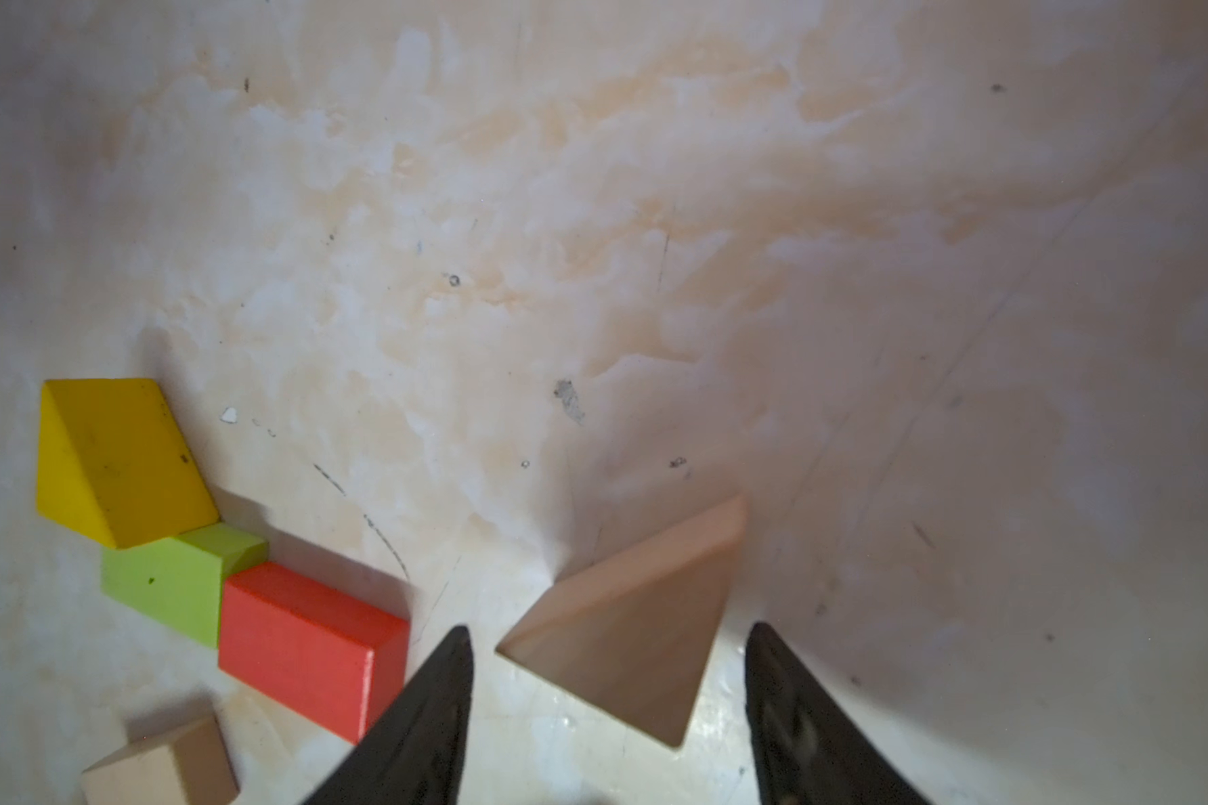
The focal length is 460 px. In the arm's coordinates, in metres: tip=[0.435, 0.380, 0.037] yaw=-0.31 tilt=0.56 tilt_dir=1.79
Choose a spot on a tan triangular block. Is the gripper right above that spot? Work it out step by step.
Tan triangular block: pixel (635, 634)
Going straight down, the gripper lands at: (602, 660)
Error right in the image ≈ 0.009 m
Error up in the image ≈ 0.010 m
Image right, in the arm's axes = (cos(yaw), sin(yaw)) = (cos(-0.31), sin(-0.31)) = (0.952, -0.305)
Image up, in the arm's axes = (-sin(yaw), cos(yaw)) = (0.305, 0.952)
Move = error right * image right + error up * image up = 0.009 * (0.952, -0.305) + 0.010 * (0.305, 0.952) = (0.012, 0.007) m
New position = tip + move = (0.435, 0.380) + (0.012, 0.007) = (0.447, 0.387) m
Length of the move = sqrt(0.012^2 + 0.007^2) = 0.014 m
Lined up (within 0.02 m)? 0.014 < 0.02, so yes
